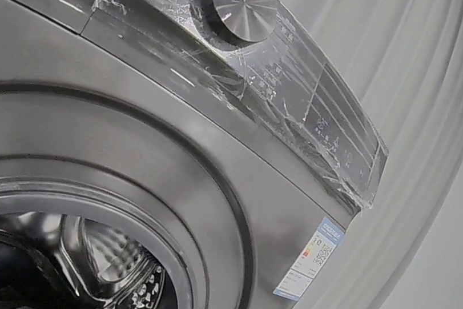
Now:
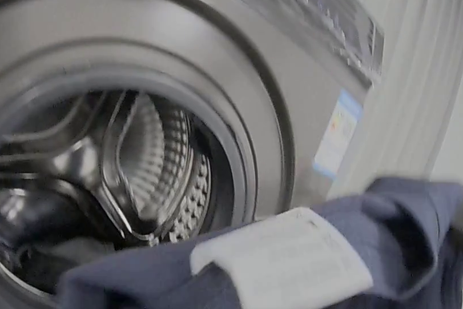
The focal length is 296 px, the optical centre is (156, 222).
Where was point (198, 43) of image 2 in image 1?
[159, 167]
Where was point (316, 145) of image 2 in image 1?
[282, 273]
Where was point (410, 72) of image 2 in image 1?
[406, 161]
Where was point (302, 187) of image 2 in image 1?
[260, 308]
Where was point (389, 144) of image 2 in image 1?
[372, 228]
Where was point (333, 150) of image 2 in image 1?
[301, 275]
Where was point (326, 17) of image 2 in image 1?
[322, 144]
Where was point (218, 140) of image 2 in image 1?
[167, 268]
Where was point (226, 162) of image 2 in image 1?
[173, 286]
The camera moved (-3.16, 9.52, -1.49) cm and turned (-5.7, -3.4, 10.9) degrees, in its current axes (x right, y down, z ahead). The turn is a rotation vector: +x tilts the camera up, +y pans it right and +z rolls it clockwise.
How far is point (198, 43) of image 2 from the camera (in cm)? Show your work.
Match in image 1: (159, 167)
Lens distortion: too large to triangulate
Depth ~ 24.3 cm
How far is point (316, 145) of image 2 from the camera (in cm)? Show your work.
Match in image 1: (282, 273)
Lens distortion: too large to triangulate
Depth ~ 34.4 cm
